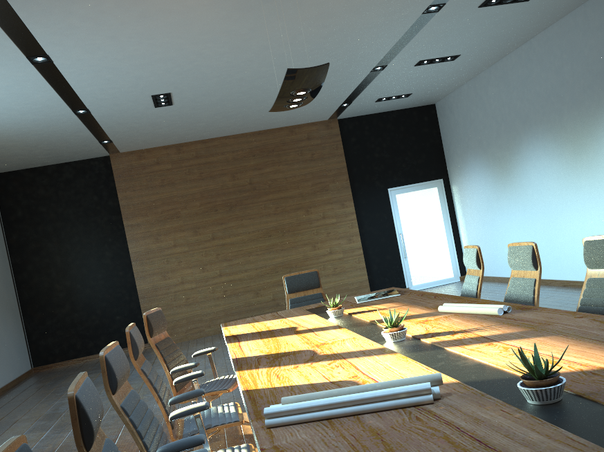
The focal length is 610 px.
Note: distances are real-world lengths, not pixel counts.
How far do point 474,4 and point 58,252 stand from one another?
27.3 ft

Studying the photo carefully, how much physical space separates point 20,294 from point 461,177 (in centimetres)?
865

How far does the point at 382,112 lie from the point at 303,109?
2334mm

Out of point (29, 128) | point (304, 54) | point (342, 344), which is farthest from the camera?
point (29, 128)

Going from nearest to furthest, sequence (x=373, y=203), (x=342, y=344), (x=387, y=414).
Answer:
(x=387, y=414) → (x=342, y=344) → (x=373, y=203)

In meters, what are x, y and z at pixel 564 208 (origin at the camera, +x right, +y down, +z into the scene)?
(3.86, -0.26, 8.94)

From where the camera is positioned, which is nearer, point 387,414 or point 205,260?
point 387,414

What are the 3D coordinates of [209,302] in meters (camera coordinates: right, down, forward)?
(-1.77, 1.47, 11.71)

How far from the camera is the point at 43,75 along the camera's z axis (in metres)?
6.76

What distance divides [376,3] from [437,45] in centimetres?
231

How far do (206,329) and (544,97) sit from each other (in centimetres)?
713

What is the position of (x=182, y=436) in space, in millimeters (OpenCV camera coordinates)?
(-729, 1290, 3700)

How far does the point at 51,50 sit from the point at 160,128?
4.17 m

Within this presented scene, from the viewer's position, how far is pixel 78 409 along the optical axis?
1.88 meters

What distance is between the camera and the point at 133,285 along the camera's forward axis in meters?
11.6

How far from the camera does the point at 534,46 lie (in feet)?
29.7

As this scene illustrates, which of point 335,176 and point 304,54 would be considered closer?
point 304,54

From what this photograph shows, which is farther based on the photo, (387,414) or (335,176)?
(335,176)

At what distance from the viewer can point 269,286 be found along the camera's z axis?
11.9m

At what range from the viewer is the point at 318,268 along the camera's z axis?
39.6 feet

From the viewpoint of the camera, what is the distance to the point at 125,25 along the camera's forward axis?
5830mm

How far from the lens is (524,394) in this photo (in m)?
1.89

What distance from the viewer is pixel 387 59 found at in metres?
8.72
